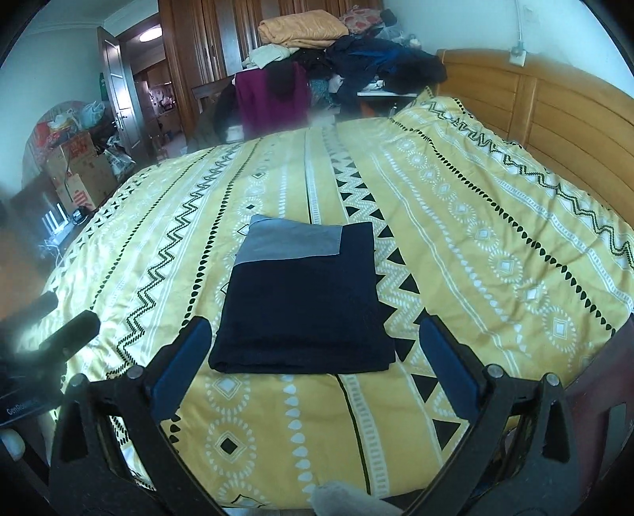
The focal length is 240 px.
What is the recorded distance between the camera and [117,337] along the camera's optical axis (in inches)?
13.90

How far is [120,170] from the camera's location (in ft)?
5.07

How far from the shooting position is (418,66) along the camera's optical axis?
40.28 inches

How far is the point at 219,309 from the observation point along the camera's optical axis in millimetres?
407

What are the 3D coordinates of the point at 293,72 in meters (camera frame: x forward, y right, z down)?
(1.246, -0.116, -1.136)

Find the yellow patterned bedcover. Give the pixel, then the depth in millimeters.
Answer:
[475,246], 431 millimeters

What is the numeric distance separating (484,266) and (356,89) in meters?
1.27

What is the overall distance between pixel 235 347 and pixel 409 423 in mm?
257

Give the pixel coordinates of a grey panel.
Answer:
[291,242]

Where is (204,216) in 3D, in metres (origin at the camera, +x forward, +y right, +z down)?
(0.661, -0.315, -0.099)

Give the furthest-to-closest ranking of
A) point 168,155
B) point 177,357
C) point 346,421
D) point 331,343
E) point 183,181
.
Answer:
1. point 168,155
2. point 183,181
3. point 331,343
4. point 346,421
5. point 177,357

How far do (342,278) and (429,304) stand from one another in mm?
155

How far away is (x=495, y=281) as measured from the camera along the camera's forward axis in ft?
1.18

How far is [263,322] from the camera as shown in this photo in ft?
1.13

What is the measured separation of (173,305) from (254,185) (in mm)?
474

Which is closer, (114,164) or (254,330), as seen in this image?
(254,330)

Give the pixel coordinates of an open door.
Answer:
[118, 95]

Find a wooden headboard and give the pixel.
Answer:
(555, 103)

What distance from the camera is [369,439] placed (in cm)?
22.0

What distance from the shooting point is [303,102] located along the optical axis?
1.39m

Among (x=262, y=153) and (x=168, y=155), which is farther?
(x=168, y=155)

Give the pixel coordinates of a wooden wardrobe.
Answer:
(214,40)
